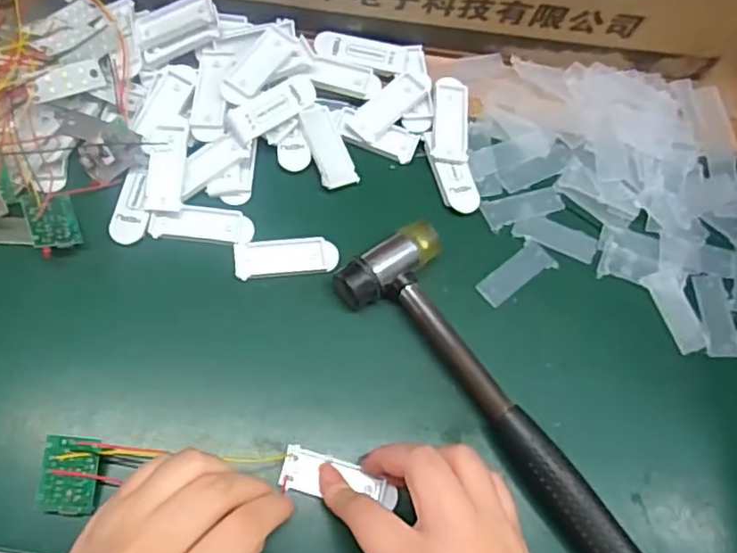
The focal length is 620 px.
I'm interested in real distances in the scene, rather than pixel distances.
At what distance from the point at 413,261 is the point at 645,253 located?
0.459ft

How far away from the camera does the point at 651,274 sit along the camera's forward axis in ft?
1.238

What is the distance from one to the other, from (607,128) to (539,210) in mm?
60

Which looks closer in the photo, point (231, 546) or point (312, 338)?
point (231, 546)

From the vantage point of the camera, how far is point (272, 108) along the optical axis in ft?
1.172

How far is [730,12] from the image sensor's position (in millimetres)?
368

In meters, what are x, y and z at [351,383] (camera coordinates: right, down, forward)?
(-0.011, 0.057, 0.330)

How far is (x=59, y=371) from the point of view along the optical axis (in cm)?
30.5

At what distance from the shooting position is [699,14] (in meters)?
0.371

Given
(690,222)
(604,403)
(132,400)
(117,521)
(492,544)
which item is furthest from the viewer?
(690,222)

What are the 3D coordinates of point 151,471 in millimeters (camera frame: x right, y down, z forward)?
(-92, 82, 247)

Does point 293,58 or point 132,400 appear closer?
point 132,400

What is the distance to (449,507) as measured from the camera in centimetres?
25.8

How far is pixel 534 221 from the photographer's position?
1.253 ft

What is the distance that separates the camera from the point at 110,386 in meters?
0.307

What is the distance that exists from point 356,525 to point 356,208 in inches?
7.03

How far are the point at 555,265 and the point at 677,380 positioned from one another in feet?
0.289

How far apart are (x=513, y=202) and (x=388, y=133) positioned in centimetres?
8.5

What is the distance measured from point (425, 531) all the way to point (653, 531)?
0.454ft

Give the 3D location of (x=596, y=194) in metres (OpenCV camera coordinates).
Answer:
(0.130, -0.047, 0.386)

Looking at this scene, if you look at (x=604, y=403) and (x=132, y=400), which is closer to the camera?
(x=132, y=400)

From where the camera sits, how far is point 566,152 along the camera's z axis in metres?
0.398

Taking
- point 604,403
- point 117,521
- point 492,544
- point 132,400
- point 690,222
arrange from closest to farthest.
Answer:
point 117,521 < point 492,544 < point 132,400 < point 604,403 < point 690,222
